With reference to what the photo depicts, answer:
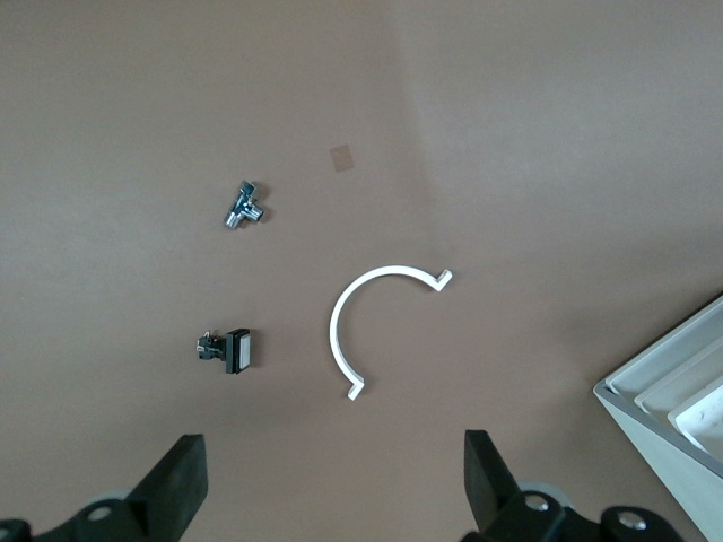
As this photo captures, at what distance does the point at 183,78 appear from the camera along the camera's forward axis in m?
0.527

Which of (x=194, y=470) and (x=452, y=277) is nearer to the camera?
(x=194, y=470)

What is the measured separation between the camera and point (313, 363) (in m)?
0.555

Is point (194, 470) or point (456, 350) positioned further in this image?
point (456, 350)

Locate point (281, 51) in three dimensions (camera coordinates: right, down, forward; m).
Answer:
(-0.100, -0.271, 0.524)

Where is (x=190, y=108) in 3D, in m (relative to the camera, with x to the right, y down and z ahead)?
(-0.213, -0.203, 0.530)

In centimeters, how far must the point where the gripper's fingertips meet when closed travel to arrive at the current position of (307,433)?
42.6

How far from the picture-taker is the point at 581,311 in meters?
0.548

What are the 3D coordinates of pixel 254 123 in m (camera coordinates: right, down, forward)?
(-0.134, -0.185, 0.531)

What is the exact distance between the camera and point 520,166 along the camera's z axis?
53.4cm

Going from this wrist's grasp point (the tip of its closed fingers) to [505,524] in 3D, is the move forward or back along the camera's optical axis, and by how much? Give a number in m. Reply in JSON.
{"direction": "back", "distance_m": 0.067}

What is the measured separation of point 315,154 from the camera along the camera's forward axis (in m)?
0.534

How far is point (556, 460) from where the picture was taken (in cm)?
56.4

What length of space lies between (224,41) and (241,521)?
0.608 m

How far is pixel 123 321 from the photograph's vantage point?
0.551 metres

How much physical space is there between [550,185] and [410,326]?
0.245m

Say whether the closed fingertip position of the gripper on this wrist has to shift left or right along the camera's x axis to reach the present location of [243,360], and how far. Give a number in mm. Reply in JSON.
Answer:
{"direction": "left", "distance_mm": 138}

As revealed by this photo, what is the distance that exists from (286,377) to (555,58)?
51.3 centimetres

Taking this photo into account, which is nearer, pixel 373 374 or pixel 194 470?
pixel 194 470

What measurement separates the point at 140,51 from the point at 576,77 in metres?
0.529

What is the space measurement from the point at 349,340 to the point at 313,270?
9.9 centimetres

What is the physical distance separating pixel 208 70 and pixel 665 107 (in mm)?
557

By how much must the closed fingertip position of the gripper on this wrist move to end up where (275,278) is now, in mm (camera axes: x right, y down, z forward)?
(-102, -59, 382)

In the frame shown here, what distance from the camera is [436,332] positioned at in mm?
551

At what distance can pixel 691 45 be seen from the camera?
1.712 feet
